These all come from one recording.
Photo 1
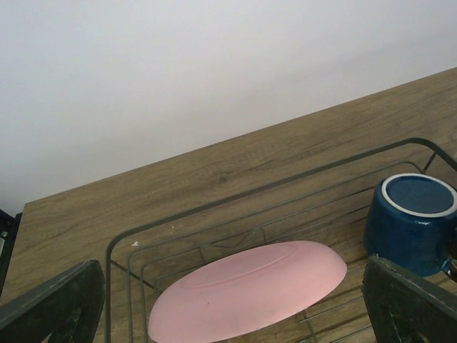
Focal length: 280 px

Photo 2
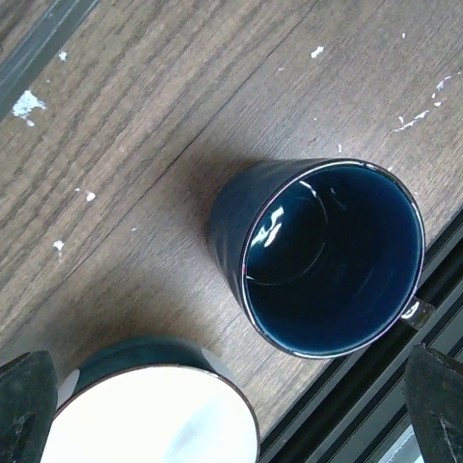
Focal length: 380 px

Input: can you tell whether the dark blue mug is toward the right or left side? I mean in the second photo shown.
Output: right
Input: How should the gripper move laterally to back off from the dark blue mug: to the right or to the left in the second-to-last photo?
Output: left
